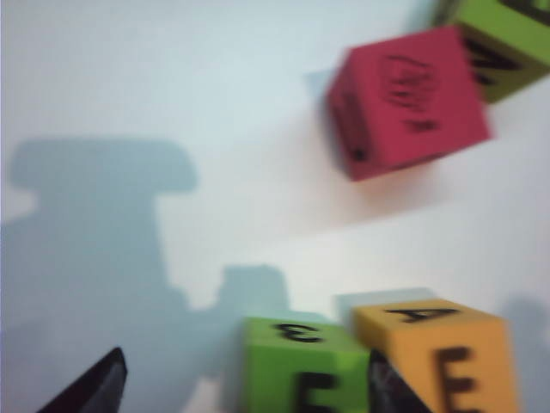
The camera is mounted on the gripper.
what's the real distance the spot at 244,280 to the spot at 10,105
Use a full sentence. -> distance from the spot at 244,280 to the spot at 10,105 is roughly 14.3 centimeters
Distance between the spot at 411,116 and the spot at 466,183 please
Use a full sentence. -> distance from the spot at 411,116 to the spot at 466,183 is roughly 7.7 centimeters
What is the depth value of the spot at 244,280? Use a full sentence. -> Relative to the camera, the spot at 244,280 sits at a depth of 20.0 centimeters.
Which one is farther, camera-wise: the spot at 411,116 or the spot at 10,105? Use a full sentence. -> Seen from the camera, of the spot at 411,116 and the spot at 10,105 the further one is the spot at 10,105.
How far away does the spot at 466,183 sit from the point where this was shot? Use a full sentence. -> From the viewpoint of this photo, the spot at 466,183 is 21.6 centimeters away.
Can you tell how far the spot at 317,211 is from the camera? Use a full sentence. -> The camera is separated from the spot at 317,211 by 20.6 centimeters.
